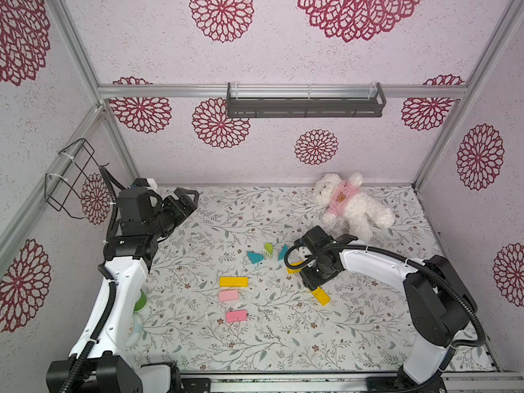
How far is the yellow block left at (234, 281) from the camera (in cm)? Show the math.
Edges: (218, 281), (249, 281)
Actual size ≈ 10.1 cm
Size in the image = 249 − 218 = 31 px
Focal length ≈ 290 px
Depth = focal length × actual size ÷ size in the image = 290 × 10.1 ÷ 31 = 94.5 cm
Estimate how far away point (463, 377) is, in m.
0.788
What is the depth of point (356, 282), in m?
0.959
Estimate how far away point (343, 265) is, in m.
0.666
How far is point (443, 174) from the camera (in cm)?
112.5
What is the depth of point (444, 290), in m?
0.540
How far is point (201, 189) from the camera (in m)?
1.229
